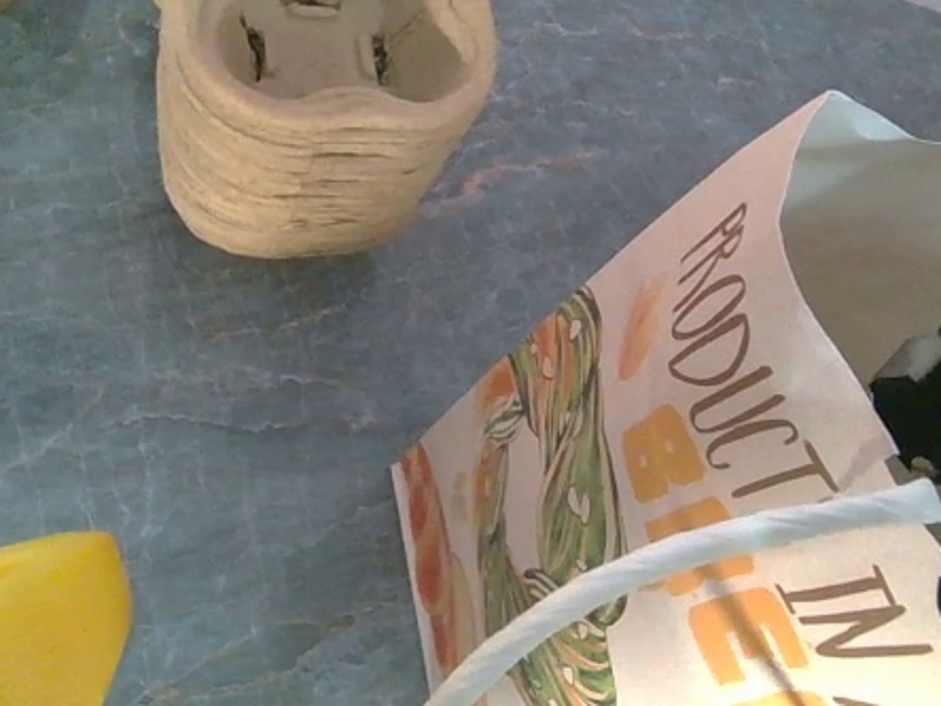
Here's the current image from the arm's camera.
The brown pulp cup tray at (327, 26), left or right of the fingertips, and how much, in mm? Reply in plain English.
For the fingers to line up with the brown pulp cup tray at (327, 26), the hand should shift 77 millimetres left.

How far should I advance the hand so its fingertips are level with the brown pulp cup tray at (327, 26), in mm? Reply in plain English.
In the pointing direction, the distance still to close between the jaws and the brown pulp cup tray at (327, 26) is 252 millimetres.

